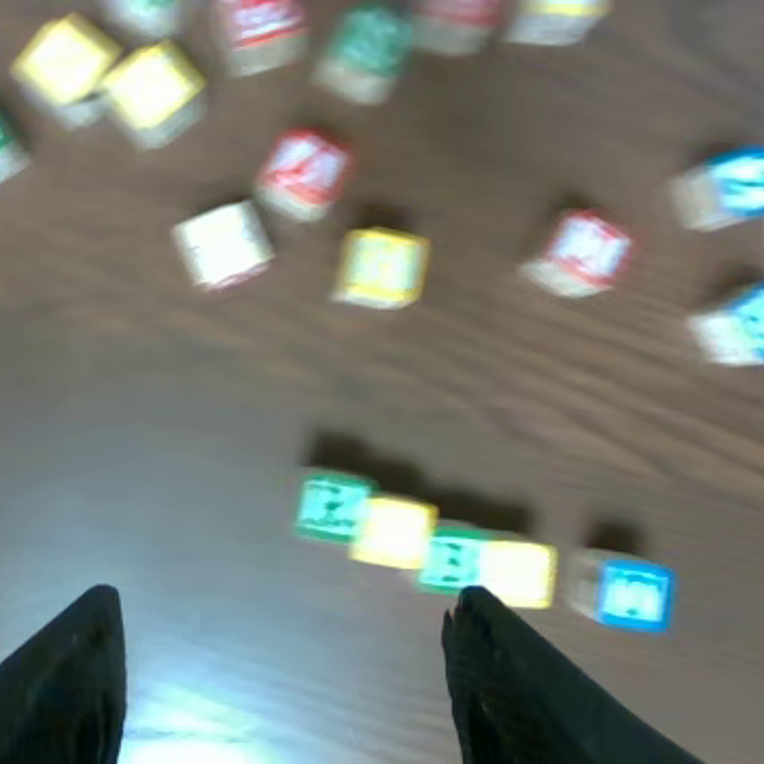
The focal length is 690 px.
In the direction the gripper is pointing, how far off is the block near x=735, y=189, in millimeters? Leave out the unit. 274
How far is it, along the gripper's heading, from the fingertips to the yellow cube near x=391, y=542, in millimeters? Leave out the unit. 185
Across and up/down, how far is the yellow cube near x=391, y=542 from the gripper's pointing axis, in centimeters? right: 5.2, down: 13.5
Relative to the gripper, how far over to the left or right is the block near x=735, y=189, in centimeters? right: 22.4
